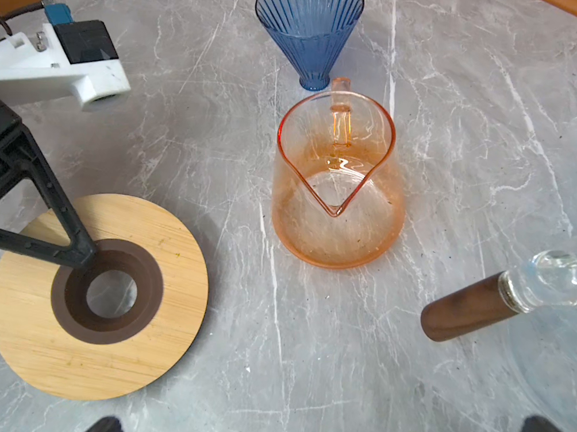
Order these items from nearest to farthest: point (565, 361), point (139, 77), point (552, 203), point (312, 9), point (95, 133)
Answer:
point (565, 361) < point (552, 203) < point (312, 9) < point (95, 133) < point (139, 77)

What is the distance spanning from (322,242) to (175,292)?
11.0cm

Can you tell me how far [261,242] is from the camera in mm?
309

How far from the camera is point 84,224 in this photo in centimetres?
26.9

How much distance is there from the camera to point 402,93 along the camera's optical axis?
1.249 feet

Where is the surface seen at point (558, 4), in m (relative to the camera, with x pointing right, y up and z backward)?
(0.346, 0.253, -0.460)

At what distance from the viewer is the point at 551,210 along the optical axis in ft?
0.96

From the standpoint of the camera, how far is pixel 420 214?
1.000ft

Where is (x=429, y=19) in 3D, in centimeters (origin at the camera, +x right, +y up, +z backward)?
(16.7, 21.7, -44.2)

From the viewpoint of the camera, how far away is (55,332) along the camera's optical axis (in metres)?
0.25

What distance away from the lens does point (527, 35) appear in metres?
0.41

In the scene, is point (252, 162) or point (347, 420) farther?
point (252, 162)

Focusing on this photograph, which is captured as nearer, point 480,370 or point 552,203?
point 480,370

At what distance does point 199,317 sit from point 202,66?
274mm

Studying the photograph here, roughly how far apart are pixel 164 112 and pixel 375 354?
29.7 centimetres

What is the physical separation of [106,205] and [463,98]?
326 millimetres

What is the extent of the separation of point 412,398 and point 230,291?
0.14 metres

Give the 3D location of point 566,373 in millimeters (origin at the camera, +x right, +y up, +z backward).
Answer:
(178, -94, -230)

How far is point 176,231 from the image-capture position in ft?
0.94

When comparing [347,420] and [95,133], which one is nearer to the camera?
[347,420]

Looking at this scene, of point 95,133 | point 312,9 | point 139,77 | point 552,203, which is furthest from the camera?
point 139,77

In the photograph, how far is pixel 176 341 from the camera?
26.2 centimetres

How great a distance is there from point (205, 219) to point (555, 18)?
1.458 feet
